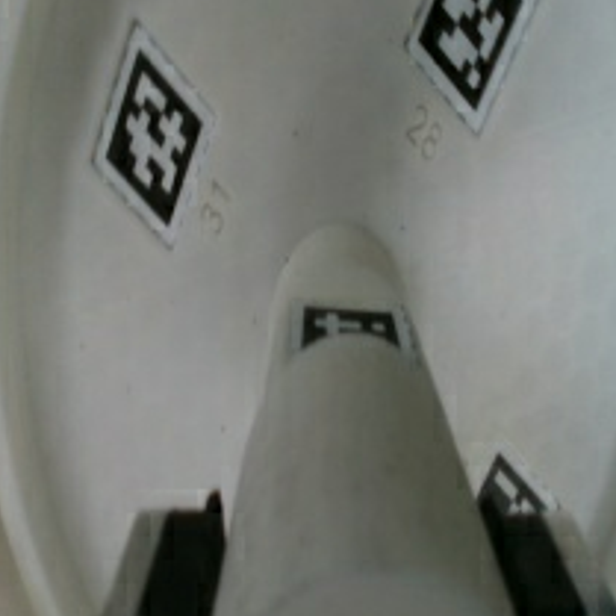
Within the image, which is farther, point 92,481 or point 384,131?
point 92,481

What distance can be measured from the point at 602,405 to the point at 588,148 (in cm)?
4.6

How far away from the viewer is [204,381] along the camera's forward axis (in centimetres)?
14.7

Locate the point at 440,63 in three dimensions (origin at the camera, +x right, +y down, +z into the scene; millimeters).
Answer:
(37, -38, 128)

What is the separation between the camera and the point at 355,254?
0.129 metres

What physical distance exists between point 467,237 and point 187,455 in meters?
0.095

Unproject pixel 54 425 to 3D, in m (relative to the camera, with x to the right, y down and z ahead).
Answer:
(-0.080, 0.021, 0.150)

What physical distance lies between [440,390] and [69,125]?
118 mm

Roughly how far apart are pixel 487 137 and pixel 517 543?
0.241ft

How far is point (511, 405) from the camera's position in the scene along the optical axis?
5.67 inches

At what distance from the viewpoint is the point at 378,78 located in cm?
12.9

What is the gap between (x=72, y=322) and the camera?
0.474ft

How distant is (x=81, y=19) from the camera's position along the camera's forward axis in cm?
12.9

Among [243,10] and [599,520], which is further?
[599,520]

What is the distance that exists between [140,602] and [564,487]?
0.429 ft

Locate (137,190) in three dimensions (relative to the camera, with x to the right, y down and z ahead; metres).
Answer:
(-0.050, -0.019, 0.137)

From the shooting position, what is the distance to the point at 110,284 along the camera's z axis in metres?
0.142

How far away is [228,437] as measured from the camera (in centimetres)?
15.0

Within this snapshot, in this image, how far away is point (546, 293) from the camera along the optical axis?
13.8 centimetres

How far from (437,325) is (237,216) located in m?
0.063
